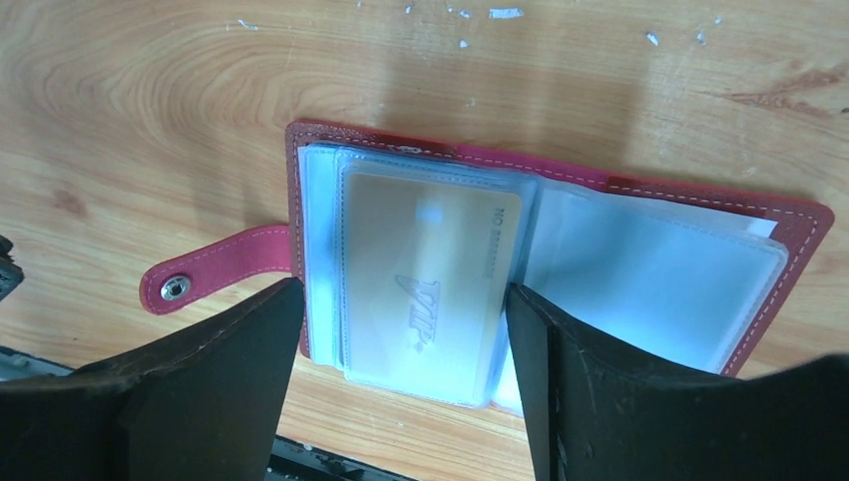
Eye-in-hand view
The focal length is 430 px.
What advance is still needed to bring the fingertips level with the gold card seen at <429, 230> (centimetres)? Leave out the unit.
0.7
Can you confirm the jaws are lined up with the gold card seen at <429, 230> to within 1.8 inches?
yes
